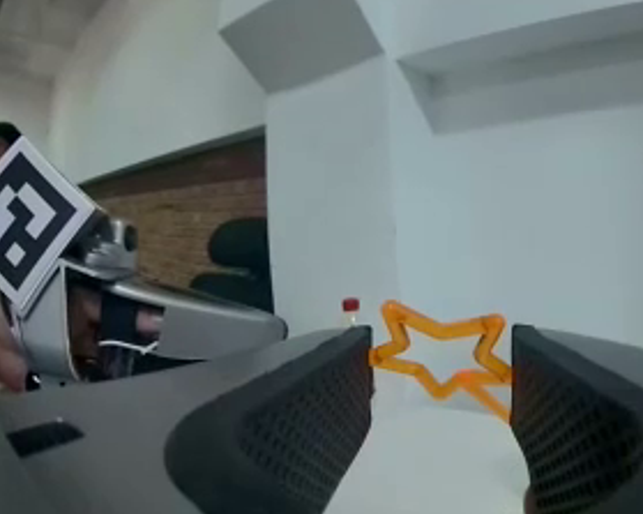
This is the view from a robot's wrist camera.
Find the star stick and give the pixel. -> <445, 351>
In terms of distance from the camera, does the surface at <471, 261> exceed the surface at <508, 148>? -> yep
Please tell me the depth of the surface at <328, 77> as seen from the camera. -> The z-distance from the camera to the surface at <328, 77> is 0.715 meters.
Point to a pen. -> This image doesn't seem to have a pen in it.
